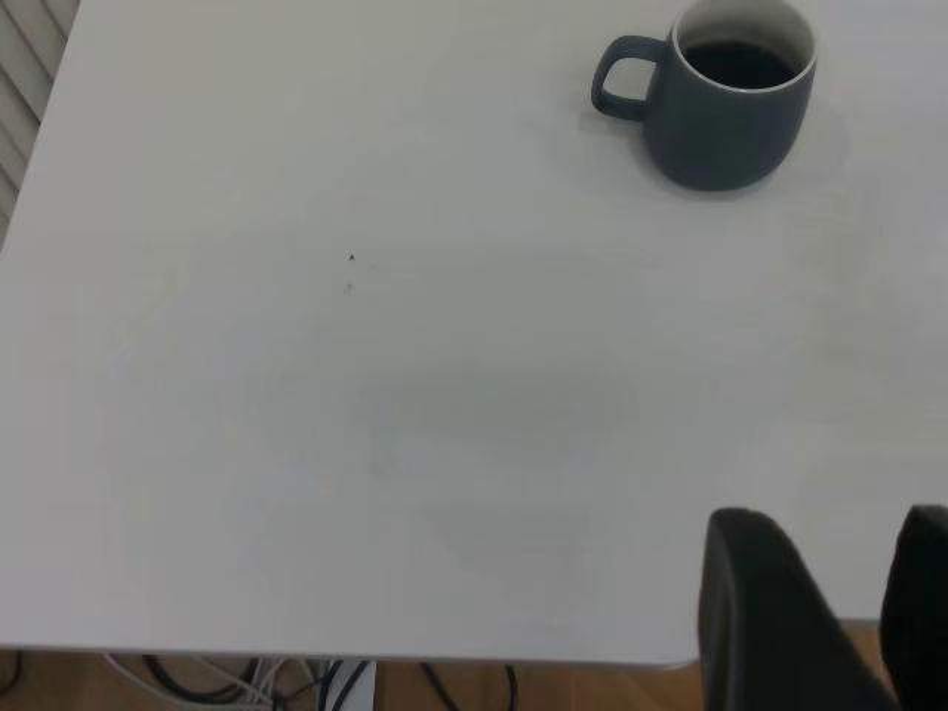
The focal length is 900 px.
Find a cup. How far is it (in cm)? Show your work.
Position in the image: (726, 119)
Endpoints: (591, 96), (809, 96)
Size in the image = 809 - 591 = 218 px
True size: about 13.6 cm
Depth = focal length * true size / size in the image = 900 * 13.6 / 218 = 56.1 cm
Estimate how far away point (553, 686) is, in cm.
128.1
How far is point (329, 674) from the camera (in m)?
1.29
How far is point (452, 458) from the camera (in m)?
0.50
